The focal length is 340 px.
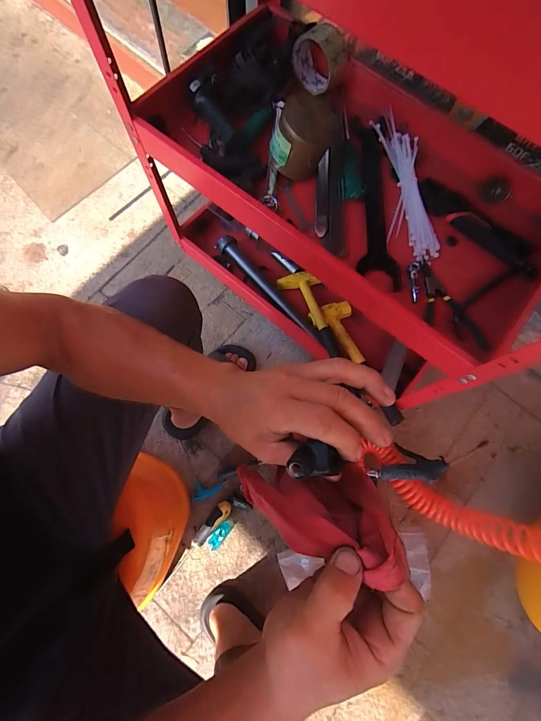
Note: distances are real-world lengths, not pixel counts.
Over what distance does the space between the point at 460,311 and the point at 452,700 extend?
0.765 metres

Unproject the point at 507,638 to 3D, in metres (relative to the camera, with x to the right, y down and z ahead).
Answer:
(0.491, 0.573, 0.682)

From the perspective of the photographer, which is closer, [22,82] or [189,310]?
[189,310]

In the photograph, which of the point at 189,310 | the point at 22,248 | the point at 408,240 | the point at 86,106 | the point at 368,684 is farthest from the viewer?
the point at 86,106

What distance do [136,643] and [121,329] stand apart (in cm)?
37.4

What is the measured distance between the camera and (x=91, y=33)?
0.418m

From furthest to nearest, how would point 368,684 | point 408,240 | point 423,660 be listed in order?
point 423,660
point 408,240
point 368,684

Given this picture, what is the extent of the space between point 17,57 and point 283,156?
1094 mm

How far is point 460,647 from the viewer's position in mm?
675

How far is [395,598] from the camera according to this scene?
20.8 cm

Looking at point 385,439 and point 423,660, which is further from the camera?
point 423,660

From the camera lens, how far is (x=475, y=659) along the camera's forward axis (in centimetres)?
67.0

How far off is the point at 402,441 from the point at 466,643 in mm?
414

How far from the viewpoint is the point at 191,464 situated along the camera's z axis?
30.55 inches

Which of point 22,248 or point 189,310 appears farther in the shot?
point 22,248

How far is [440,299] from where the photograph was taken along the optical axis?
0.507 metres

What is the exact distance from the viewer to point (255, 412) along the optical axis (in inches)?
9.57

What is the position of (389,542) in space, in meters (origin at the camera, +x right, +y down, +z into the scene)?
(0.077, 0.118, 0.217)

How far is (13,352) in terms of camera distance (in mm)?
301

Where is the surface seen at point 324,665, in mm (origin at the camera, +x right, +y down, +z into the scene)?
(31, 175, 192)

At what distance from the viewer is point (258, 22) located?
57.5 cm

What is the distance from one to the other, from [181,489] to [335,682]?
1.932 feet

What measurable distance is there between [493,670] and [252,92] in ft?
3.959
